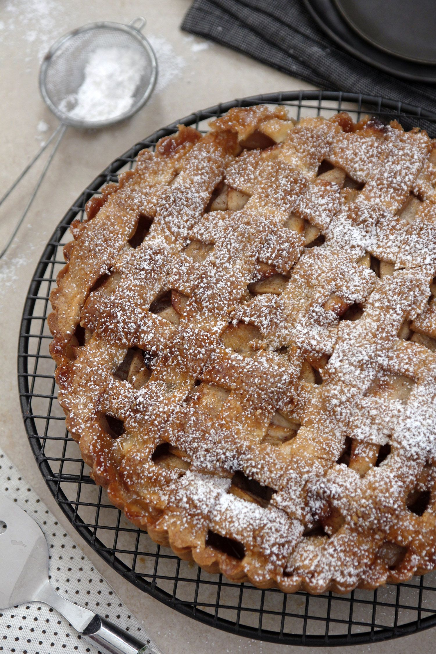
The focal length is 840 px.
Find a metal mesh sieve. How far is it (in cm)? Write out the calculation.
Position in the image: (77, 58)
Opposite edges: (40, 91), (148, 42)
Span in the image = sqrt((148 - 40)^2 + (91 - 42)^2) = 119 px
True span: about 7.3 cm
Distance from the camera = focal length * true span / span in the image = 840 * 7.3 / 119 = 51.5 cm
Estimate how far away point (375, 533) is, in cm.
38.8
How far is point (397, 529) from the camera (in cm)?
38.7
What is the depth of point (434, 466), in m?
0.394
